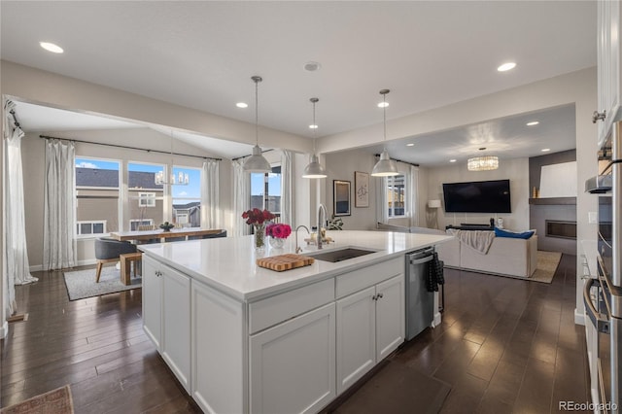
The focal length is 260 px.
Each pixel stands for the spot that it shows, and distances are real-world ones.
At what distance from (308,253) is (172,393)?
4.36 feet

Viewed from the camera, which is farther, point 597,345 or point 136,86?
point 136,86

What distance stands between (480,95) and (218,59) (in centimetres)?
314

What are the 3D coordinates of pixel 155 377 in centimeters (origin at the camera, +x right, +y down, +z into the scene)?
(-115, 126, 195)

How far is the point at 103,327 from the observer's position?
9.04 ft

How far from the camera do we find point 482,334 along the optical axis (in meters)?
2.54

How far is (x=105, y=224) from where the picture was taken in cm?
599

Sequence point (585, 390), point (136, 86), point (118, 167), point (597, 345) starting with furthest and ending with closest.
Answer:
point (118, 167)
point (136, 86)
point (585, 390)
point (597, 345)

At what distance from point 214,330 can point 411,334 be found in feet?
5.84

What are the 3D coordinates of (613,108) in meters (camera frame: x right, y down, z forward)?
(0.94, -0.30, 0.81)

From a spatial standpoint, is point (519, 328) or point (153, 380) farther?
point (519, 328)

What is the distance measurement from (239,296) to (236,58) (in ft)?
7.41

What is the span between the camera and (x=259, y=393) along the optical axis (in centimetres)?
126

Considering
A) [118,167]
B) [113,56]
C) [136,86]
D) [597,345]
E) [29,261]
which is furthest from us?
[118,167]

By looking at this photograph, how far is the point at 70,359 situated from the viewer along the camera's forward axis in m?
2.18

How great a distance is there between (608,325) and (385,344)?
58.2 inches

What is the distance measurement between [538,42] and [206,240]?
3.64 m

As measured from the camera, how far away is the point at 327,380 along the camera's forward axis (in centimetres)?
157

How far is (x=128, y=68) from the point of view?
2.65 metres

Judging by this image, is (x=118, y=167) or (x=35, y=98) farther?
(x=118, y=167)

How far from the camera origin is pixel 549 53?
2.41m

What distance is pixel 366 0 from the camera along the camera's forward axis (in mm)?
1778

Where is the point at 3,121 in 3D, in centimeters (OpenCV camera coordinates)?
(-299, -83, 256)
